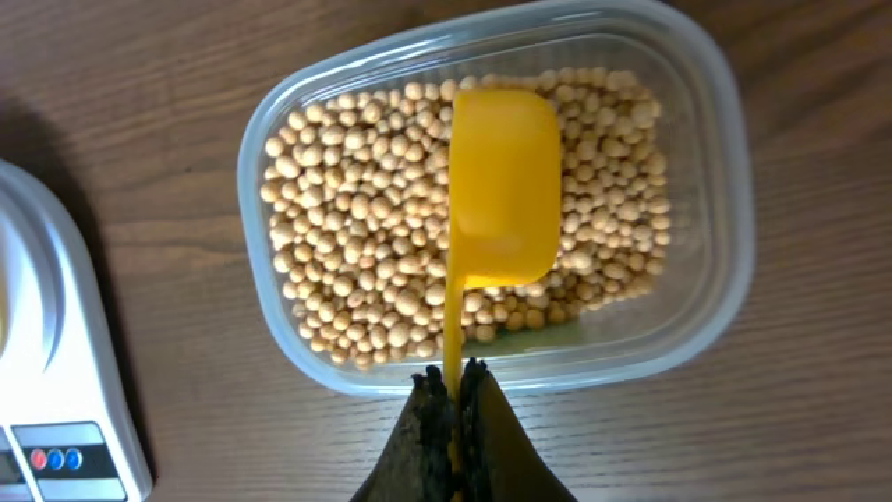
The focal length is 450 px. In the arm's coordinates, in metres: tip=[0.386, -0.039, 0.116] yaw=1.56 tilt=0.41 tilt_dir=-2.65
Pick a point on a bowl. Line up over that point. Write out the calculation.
Bowl: pixel (633, 339)
Spot straight below the gripper: (483, 330)
Offset right in the picture ~ 0.049 m
Offset up in the picture ~ 0.003 m
Picture right, in the arm's axes = (cos(yaw), sin(yaw)) = (cos(1.56), sin(1.56)) = (0.011, 1.000)
Picture up, in the arm's axes = (-sin(yaw), cos(yaw)) = (-1.000, 0.011)
Move = offset right * picture right + offset up * picture up = 0.049 * (0.011, 1.000) + 0.003 * (-1.000, 0.011) = (-0.002, 0.049) m
Goal = tip + move = (0.386, -0.039) + (-0.002, 0.049) = (0.384, 0.010) m
Distance to move = sqrt((-0.002)**2 + 0.049**2) = 0.049 m
Lined up before moving (within 0.02 m)? 0.049 >= 0.02, so no
